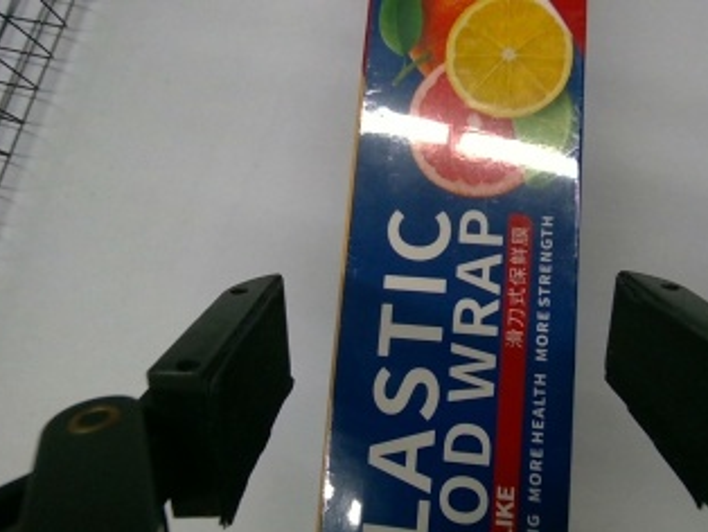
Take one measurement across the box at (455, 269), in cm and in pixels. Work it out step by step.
Real span: about 5.0 cm
Edges: (345, 266), (575, 274)
Apparent span = sqrt((575 - 345)^2 + (274 - 266)^2) = 230 px
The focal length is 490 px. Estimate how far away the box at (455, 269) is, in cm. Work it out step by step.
Depth = focal length * real span / apparent span = 490 * 5.0 / 230 = 10.7 cm
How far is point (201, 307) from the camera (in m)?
0.168
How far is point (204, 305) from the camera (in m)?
0.168
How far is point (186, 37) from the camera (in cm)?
18.2
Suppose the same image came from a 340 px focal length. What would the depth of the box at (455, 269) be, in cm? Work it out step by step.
Depth = focal length * real span / apparent span = 340 * 5.0 / 230 = 7.4 cm
